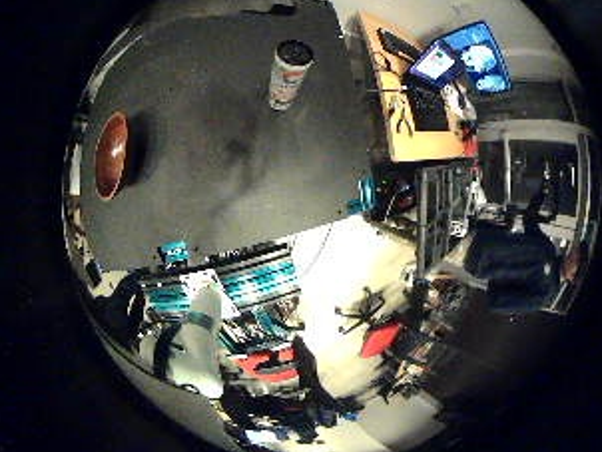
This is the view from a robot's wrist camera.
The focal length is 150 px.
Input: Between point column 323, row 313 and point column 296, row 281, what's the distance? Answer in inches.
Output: 55
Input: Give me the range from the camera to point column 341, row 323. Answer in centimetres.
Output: 175
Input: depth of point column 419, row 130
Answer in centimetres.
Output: 39
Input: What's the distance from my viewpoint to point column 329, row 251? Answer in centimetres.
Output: 144
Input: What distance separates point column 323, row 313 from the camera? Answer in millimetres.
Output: 1622
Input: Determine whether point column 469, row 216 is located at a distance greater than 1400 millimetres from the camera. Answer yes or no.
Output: no
